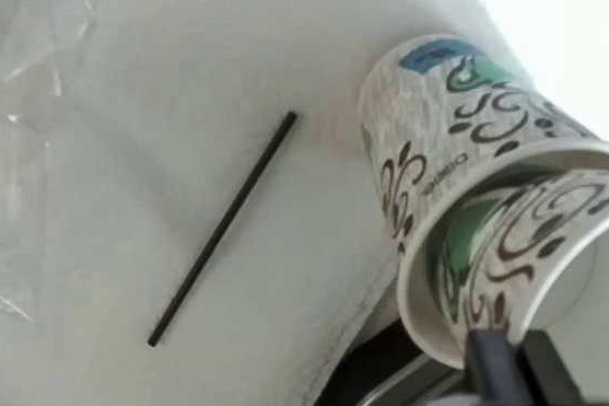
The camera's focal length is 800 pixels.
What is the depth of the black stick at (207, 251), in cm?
35.6
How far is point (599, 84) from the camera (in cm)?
34.8
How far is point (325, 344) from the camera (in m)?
0.39
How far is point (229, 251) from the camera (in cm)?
34.9
